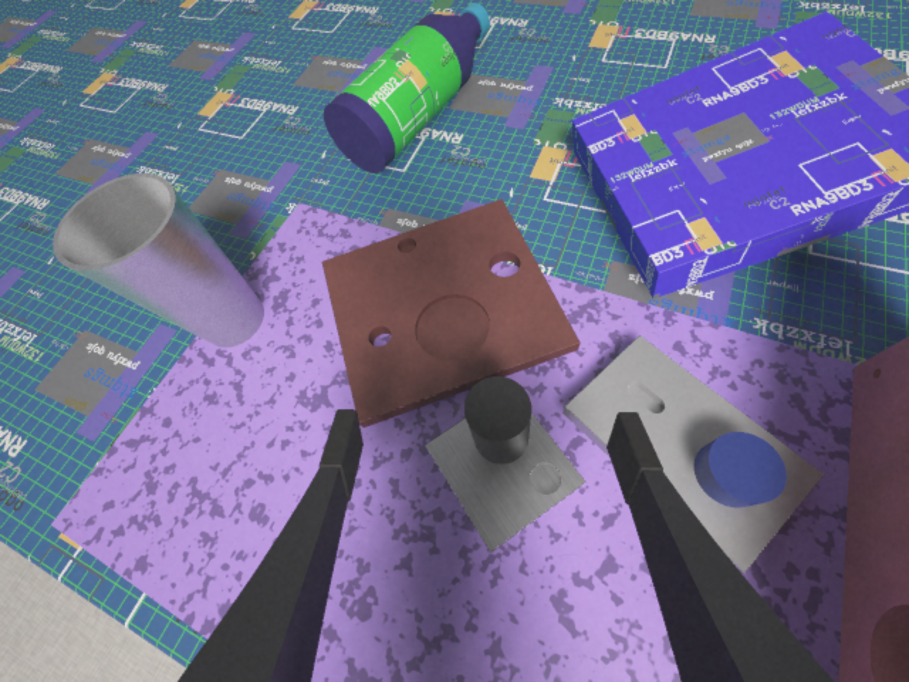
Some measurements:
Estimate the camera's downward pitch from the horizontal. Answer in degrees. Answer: 62
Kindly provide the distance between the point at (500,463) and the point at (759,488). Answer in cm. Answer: 12.9
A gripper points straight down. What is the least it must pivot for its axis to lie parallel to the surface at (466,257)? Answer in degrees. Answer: 90
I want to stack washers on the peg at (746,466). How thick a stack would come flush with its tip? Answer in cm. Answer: 2.1
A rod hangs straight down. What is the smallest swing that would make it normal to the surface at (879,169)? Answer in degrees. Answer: 10
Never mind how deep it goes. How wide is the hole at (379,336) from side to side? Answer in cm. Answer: 1.6
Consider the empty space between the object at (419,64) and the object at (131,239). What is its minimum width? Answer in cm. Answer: 14.8
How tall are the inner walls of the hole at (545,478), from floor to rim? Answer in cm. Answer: 0.3
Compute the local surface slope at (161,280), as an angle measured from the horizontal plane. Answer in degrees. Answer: 85
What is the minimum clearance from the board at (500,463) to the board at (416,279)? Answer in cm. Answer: 1.1
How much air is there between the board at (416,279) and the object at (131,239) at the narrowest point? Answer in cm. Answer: 5.5
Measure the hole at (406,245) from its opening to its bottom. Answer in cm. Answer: 0.8
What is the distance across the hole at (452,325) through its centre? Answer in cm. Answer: 5.2
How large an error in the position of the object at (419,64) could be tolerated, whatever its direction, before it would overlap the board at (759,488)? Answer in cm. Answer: 25.0
